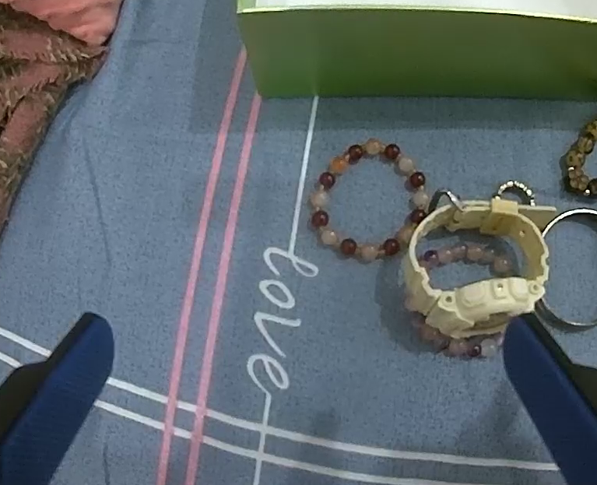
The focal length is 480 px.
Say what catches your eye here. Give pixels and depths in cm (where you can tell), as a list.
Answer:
- pale purple bead bracelet (452,343)
- blue tablecloth (166,183): 24.2 cm
- cream watch (472,279)

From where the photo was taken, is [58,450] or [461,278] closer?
[58,450]

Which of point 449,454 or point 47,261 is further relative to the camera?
point 47,261

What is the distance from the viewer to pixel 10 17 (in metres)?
0.228

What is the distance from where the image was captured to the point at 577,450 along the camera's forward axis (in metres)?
0.074

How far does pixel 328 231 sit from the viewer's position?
22.5 centimetres

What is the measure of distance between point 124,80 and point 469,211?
0.660ft

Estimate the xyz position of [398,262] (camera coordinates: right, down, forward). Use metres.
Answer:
(0.047, 0.010, 0.225)

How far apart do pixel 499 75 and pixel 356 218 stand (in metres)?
0.104

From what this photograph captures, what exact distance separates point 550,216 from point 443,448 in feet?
0.399

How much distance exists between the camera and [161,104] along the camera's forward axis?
253 mm

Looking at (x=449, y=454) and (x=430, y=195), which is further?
(x=430, y=195)

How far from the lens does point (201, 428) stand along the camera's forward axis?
0.212m

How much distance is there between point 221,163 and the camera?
0.242 metres

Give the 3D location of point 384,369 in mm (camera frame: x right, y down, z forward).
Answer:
(39, 59, 214)

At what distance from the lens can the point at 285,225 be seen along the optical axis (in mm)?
232

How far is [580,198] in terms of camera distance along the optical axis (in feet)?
0.735
